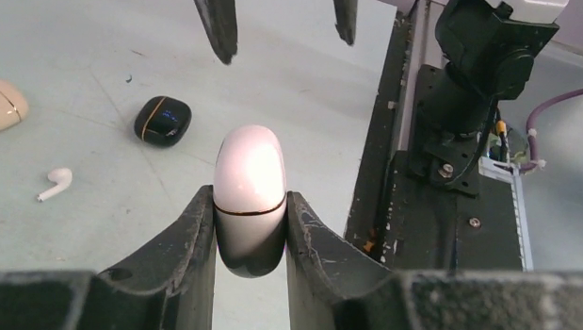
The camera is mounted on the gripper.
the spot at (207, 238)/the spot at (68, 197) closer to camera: the spot at (207, 238)
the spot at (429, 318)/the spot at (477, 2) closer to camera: the spot at (429, 318)
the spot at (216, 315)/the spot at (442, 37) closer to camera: the spot at (216, 315)
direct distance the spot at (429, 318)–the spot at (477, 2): 38 centimetres
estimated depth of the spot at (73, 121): 36 centimetres
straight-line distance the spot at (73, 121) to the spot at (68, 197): 9 centimetres
